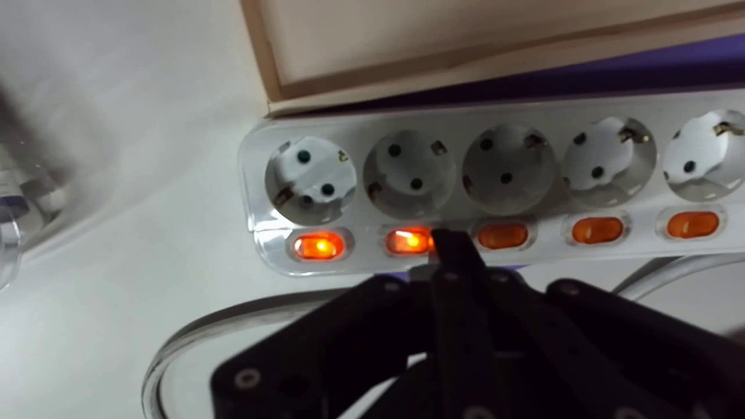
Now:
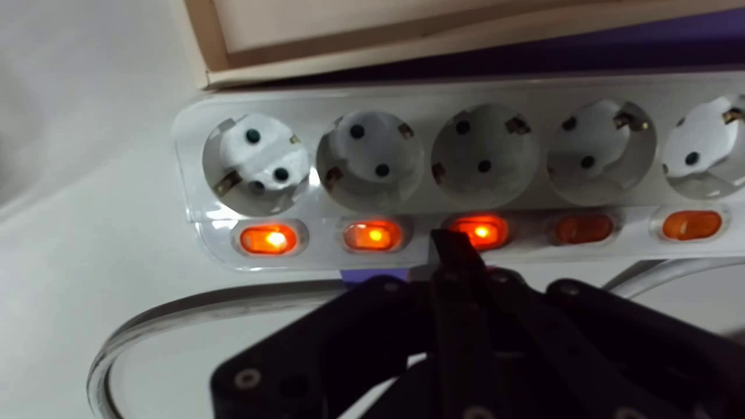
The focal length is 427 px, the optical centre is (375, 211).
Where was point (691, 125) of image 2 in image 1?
[686, 138]
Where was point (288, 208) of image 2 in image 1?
[337, 217]
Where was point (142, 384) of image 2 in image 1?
[190, 389]
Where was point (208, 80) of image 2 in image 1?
[269, 109]
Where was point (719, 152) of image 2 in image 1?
[712, 160]
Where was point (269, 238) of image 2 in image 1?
[319, 245]
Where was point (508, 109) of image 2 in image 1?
[527, 127]
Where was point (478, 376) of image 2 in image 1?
on the gripper
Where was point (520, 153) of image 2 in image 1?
[538, 165]
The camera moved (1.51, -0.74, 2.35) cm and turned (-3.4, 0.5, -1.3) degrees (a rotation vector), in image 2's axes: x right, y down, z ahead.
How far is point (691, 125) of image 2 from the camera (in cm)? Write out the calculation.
Match in image 1: (686, 138)
Lens distortion: small
With the camera's turn undone = (686, 138) rotated by (3.4, -0.5, 1.3) degrees = (686, 119)
Parallax in y = 119 - 125 = -6 px, too small to triangulate
Depth by eye ≈ 16.8 cm
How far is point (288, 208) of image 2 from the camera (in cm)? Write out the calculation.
Match in image 1: (337, 217)
Lens distortion: small
With the camera's turn undone = (337, 217) rotated by (3.4, -0.5, 1.3) degrees = (333, 191)
Parallax in x = 333 - 288 = 45 px
Pixels from centre = 333 - 375 = -42 px
Depth = (focal length * move right - pixels from centre * move ahead) / parallax = (427 * 1.51 - (-42) * 2.35) / 45 = (644.77 - (-98.7)) / 45 = 743.47 / 45 = 16.5 cm
